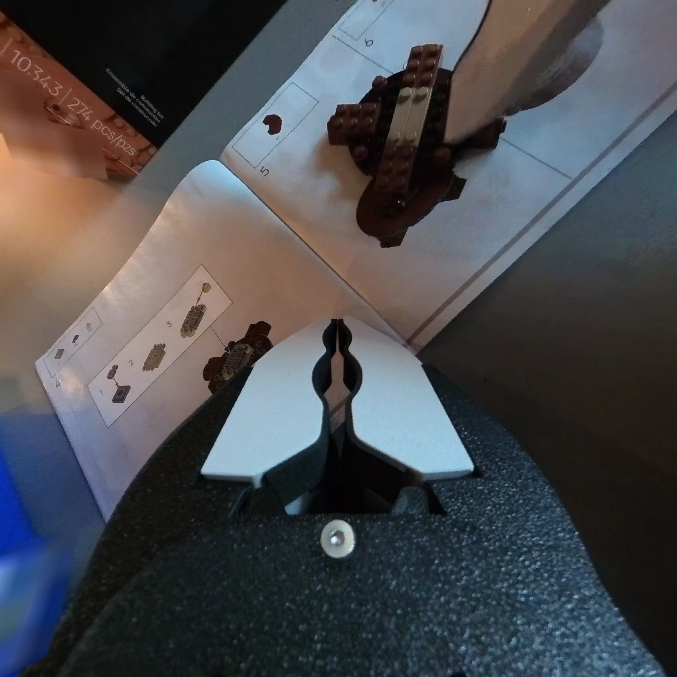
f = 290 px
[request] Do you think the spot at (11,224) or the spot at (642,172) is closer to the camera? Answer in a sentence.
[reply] Of the spot at (11,224) and the spot at (642,172), the camera is closer to the spot at (642,172).
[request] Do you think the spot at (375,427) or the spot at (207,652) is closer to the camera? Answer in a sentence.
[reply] Of the spot at (375,427) and the spot at (207,652), the camera is closer to the spot at (207,652).
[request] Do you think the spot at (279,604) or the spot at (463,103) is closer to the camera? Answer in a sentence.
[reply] Of the spot at (279,604) and the spot at (463,103), the camera is closer to the spot at (279,604).
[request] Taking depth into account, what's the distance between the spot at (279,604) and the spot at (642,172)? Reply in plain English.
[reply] Straight-line distance, the spot at (279,604) to the spot at (642,172): 8 in.
